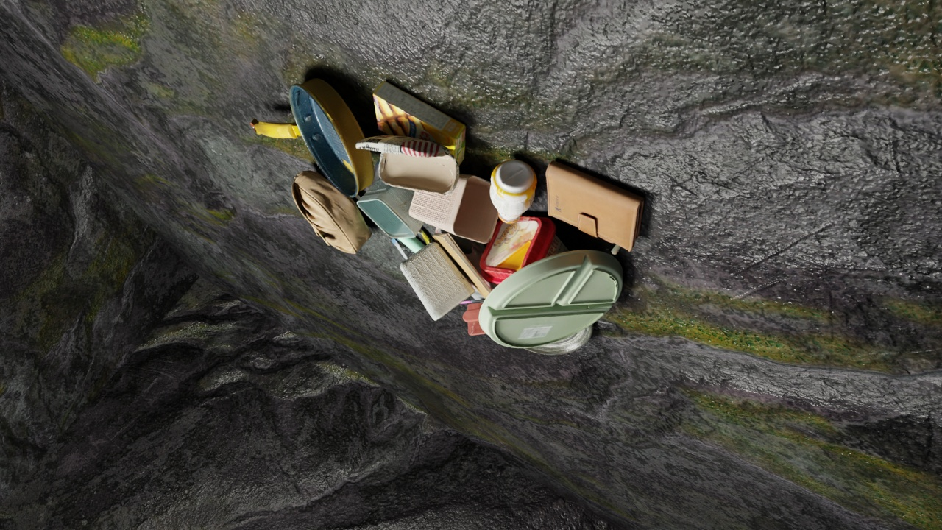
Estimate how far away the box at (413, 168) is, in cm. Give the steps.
Endpoints: (355, 146), (455, 158)
Real span ≈ 14.4 cm
Apparent span = √((455 − 355)² + (158 − 146)²) = 101 px
Focal length ≈ 680 px
Depth = focal length × real span / apparent span = 680 × 14.4 / 101 = 97.0 cm
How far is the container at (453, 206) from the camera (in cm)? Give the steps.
Endpoints: (415, 191), (498, 218)
Real span ≈ 13.3 cm
Apparent span = √((498 − 415)² + (218 − 191)²) = 87 px
Depth = focal length × real span / apparent span = 680 × 13.3 / 87 = 104.0 cm
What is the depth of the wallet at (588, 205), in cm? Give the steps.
Endpoints: (546, 185), (640, 225)
Real span ≈ 13.5 cm
Apparent span = √((640 − 546)² + (225 − 185)²) = 102 px
Depth = focal length × real span / apparent span = 680 × 13.5 / 102 = 90.0 cm
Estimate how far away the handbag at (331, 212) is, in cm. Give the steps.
Endpoints: (293, 180), (365, 243)
Real span ≈ 19.8 cm
Apparent span = √((365 − 293)² + (243 − 180)²) = 96 px
Depth = focal length × real span / apparent span = 680 × 19.8 / 96 = 140.2 cm
